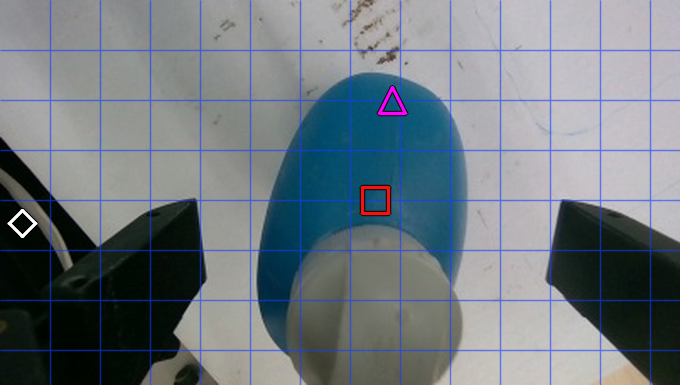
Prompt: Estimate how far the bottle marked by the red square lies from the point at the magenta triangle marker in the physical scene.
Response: 2.7 centimeters

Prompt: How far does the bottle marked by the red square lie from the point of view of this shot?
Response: 8.1 centimeters

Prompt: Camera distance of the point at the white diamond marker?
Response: 32.7 centimeters

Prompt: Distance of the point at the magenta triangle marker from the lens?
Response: 9.1 centimeters

